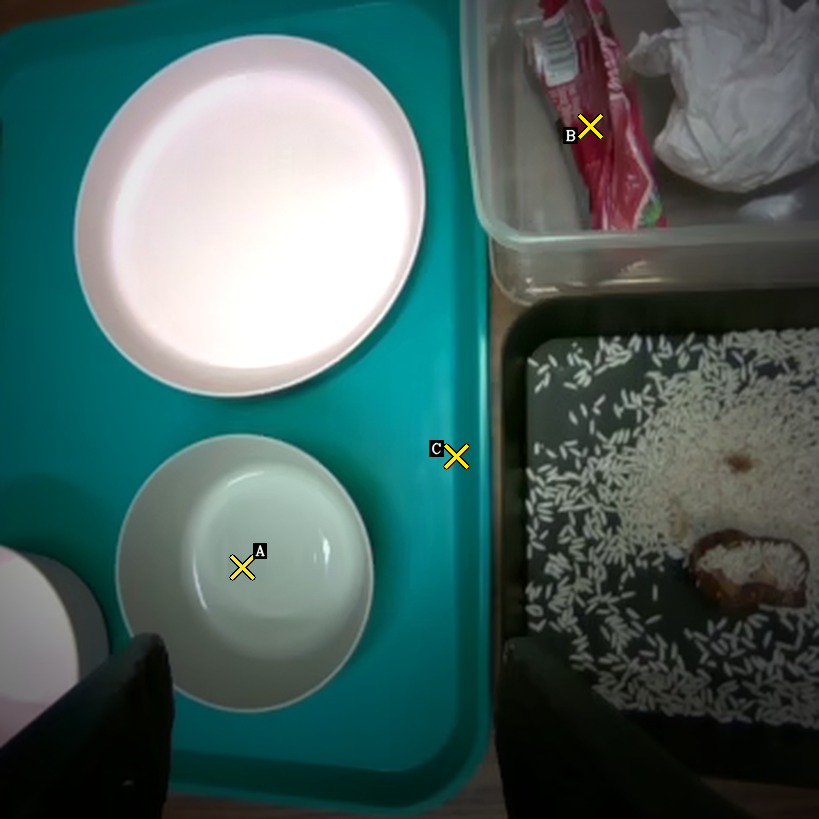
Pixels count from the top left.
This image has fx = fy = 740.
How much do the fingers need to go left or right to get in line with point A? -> Probably 4.5 centimeters to the left.
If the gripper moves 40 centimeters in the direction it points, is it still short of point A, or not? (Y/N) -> N
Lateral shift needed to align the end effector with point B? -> For point B: 11.5 centimeters to the right.
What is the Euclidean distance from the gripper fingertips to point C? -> Around 26.2 centimeters, I'd say.
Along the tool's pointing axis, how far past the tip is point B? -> It's 28.3 centimeters.
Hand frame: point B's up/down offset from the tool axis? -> 4.9 centimeters up in the wrist view.
